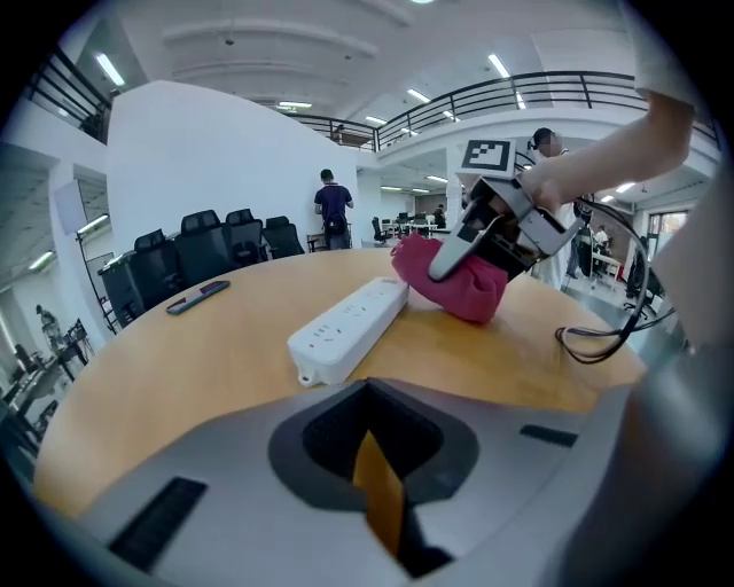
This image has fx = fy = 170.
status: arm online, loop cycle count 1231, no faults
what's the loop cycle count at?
1231 cycles
Depth estimate for point (x=384, y=186), please. Round it. Say it as you would aloud.
five hundred thirty-four centimetres
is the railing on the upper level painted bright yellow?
No, it's black.
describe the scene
A wooden table in a large open office holds a white power strip, a phone-like slab and a dark pink cloth. A hand-held gripper with a black-and-white marker on it is at the cloth. Black office chairs, a big white wall and a few people are in the background.
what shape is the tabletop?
Round
